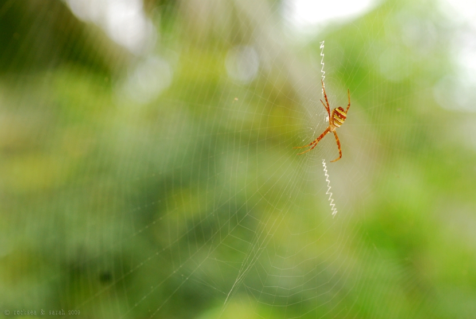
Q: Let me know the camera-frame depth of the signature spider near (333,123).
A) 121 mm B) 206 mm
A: A
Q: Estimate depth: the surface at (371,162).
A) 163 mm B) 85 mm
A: A
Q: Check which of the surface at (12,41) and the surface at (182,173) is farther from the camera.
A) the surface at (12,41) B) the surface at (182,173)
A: B
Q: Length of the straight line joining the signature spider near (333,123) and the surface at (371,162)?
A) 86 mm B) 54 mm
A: B
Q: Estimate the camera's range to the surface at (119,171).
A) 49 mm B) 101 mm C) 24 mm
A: B
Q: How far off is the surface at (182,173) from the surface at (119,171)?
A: 22 mm
